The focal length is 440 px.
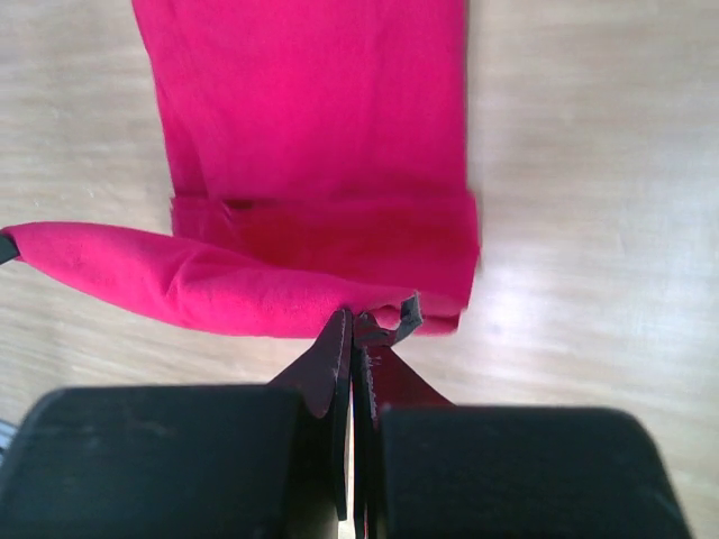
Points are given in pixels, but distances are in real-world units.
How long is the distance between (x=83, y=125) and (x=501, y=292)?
0.358 m

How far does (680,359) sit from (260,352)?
284 mm

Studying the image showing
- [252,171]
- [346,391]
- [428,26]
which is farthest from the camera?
[252,171]

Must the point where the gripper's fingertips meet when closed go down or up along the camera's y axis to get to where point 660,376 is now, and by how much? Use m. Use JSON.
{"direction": "down", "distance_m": 0.042}

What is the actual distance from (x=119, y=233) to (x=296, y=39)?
152mm

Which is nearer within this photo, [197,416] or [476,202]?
[197,416]

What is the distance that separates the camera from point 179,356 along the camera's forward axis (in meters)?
0.399

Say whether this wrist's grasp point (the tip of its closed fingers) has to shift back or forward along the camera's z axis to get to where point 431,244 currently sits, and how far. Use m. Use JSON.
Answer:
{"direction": "forward", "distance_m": 0.113}

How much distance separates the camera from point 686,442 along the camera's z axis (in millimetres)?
248

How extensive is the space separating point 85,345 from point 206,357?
0.536 ft

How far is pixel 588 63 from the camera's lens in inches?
8.51

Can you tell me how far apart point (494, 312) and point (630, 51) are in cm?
15.3

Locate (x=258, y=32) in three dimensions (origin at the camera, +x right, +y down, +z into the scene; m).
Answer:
(-0.064, -0.148, 0.272)

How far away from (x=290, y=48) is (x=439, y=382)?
23.6 cm

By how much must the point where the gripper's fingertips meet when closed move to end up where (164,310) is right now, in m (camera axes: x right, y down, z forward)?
(-0.089, 0.001, 0.055)

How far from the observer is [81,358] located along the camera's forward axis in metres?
0.461

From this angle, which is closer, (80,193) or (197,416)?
(197,416)

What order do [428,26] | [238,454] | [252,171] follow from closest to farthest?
[238,454], [428,26], [252,171]

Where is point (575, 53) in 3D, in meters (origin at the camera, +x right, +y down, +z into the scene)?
(0.107, -0.108, 0.217)

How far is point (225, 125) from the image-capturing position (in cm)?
30.2

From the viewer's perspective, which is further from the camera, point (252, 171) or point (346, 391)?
point (252, 171)

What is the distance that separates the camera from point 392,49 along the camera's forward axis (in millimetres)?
245

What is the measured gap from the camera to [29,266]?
451 millimetres

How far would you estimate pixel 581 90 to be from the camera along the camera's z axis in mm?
221

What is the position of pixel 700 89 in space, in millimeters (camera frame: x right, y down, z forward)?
(157, -83, 202)

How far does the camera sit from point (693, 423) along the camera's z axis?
0.799ft

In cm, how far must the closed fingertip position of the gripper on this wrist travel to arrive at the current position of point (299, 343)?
19.8
